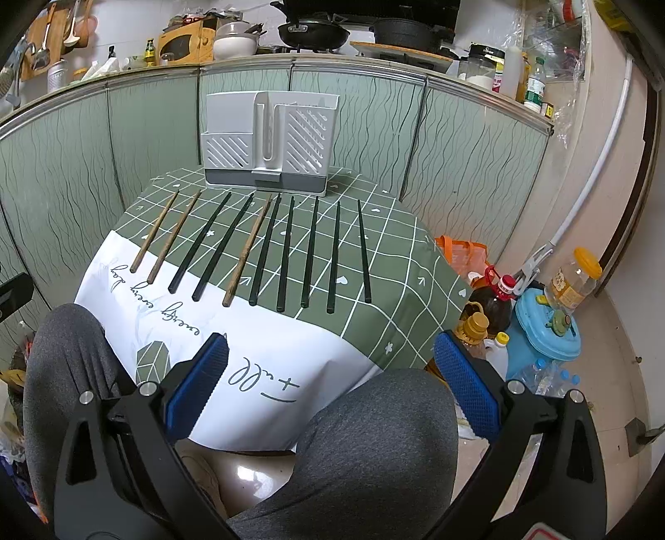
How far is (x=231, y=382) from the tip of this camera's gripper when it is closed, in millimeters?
115

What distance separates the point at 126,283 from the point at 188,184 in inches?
11.43

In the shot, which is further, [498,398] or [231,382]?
[231,382]

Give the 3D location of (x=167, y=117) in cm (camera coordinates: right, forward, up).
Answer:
(-63.5, 71.7, 57.5)

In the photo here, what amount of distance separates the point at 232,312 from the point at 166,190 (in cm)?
34.8

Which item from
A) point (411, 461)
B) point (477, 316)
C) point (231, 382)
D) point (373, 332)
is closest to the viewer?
point (411, 461)

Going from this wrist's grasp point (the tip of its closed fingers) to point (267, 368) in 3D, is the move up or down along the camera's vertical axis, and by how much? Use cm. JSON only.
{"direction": "down", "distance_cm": 5.0}

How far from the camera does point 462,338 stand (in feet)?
1.438

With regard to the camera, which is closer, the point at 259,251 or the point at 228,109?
the point at 259,251

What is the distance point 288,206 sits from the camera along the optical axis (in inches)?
15.89

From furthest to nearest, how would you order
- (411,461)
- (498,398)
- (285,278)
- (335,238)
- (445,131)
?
(445,131) → (335,238) → (285,278) → (411,461) → (498,398)

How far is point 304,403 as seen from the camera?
8.25 inches

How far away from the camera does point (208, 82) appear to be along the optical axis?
2.473 ft

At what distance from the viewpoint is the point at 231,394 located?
0.585 ft

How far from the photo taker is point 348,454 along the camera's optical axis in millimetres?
158

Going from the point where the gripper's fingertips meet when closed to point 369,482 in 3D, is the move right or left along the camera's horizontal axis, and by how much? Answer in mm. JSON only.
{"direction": "right", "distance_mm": 26}

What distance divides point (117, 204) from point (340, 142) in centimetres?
82.5

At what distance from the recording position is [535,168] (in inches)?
23.01

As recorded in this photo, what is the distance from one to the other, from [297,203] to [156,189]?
30.1 centimetres

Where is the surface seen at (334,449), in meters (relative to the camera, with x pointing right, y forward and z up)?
(0.003, 0.165, -0.147)

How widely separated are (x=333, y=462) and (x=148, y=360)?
18.5 centimetres

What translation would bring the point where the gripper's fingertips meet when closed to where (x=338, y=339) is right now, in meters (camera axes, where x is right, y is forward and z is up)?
(0.006, 0.102, -0.032)

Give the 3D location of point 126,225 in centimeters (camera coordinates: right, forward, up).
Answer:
(-33.5, 31.6, 6.5)

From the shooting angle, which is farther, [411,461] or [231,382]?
[231,382]

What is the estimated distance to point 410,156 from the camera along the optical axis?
2.410 ft

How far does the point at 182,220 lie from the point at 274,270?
0.599 ft

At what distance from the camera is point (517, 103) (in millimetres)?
497
